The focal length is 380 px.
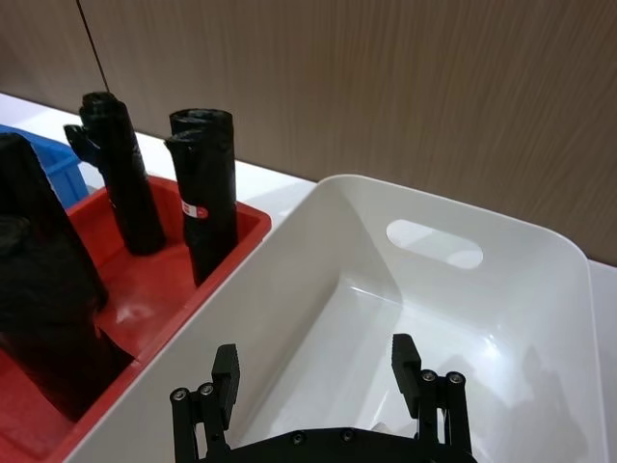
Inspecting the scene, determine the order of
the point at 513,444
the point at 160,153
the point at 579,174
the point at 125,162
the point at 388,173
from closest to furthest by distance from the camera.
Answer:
1. the point at 513,444
2. the point at 125,162
3. the point at 579,174
4. the point at 388,173
5. the point at 160,153

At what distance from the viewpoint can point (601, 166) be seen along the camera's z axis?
1.135 ft

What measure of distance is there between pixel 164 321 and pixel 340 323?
15.9cm

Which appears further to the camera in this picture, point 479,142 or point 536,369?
point 479,142

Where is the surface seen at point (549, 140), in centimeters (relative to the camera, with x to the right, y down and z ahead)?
(22.8, -8.6, 35.4)

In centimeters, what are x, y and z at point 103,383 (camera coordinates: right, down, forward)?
(-13.8, 10.3, 25.6)

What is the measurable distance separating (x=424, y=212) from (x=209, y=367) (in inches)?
7.66

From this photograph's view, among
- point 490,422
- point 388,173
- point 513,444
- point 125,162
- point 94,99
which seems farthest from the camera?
point 388,173

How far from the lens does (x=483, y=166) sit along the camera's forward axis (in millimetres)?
398

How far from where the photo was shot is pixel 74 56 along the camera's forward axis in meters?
0.575

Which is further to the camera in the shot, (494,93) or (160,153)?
(160,153)

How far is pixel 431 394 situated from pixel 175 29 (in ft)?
1.642

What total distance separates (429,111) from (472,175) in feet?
0.277

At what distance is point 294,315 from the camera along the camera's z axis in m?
0.328

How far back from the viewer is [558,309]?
25.1cm

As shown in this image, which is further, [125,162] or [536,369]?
[125,162]

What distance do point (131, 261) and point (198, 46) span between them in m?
0.277

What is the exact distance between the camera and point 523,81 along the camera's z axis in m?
0.334

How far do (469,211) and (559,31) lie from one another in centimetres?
16.9

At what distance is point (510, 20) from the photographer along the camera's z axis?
12.31 inches

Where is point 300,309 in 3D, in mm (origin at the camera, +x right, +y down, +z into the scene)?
(-6, 68, 335)

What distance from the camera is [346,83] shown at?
16.25 inches

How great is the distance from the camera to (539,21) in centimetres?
30.4
